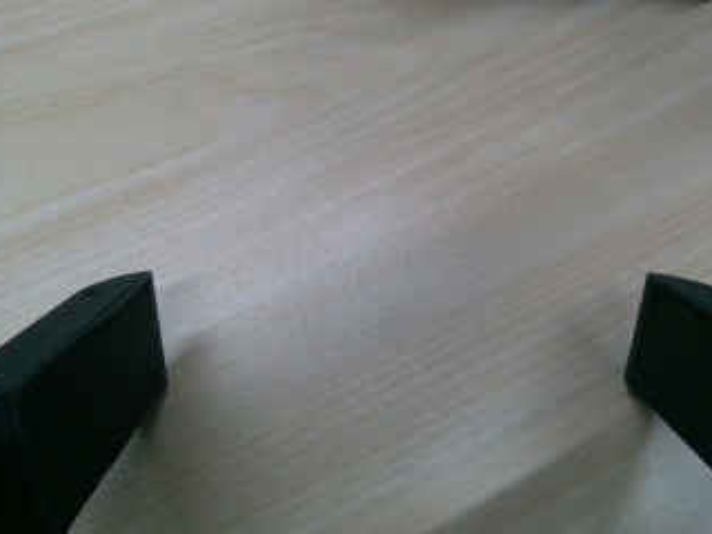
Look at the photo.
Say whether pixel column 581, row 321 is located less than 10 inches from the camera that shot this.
Yes.

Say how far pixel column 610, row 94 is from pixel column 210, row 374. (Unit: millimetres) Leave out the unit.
137

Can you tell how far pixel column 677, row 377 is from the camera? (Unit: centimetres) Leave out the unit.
7.7

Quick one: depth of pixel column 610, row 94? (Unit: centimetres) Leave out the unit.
14.4

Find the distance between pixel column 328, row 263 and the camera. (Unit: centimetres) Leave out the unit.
11.7

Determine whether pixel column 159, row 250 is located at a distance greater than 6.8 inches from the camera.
No.

